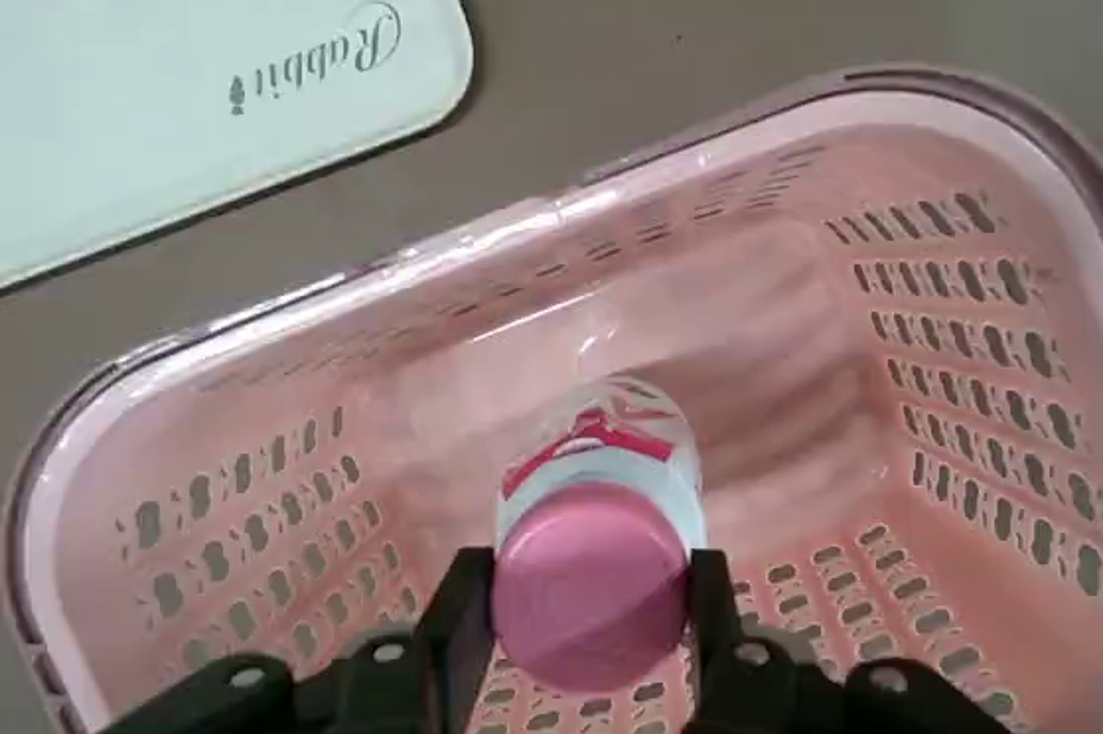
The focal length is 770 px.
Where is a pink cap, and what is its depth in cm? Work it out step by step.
Location: (594, 563)
Edges: (588, 484), (588, 691)
Size in the image = 691 − 484 = 207 px
Actual size ≈ 3.7 cm
Depth = focal length × actual size ÷ size in the image = 770 × 3.7 ÷ 207 = 13.8 cm
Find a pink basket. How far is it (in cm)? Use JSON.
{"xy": [882, 283], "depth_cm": 30.1}
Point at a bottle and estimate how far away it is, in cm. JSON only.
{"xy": [598, 513], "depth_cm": 14.0}
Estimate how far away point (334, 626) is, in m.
0.29
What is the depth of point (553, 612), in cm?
13.9
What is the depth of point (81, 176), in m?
0.35
